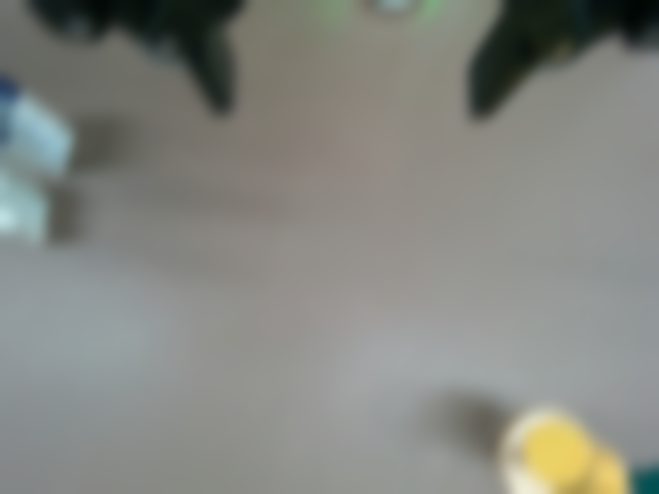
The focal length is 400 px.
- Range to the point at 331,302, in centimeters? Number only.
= 57.9
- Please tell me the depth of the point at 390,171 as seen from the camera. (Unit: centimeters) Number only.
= 63.0
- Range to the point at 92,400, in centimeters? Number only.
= 53.2
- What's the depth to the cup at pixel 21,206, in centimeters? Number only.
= 52.6
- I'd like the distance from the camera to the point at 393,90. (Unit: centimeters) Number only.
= 66.3
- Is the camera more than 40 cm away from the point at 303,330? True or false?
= True.
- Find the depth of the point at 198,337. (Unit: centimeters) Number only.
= 55.8
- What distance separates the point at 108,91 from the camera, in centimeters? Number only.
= 63.7
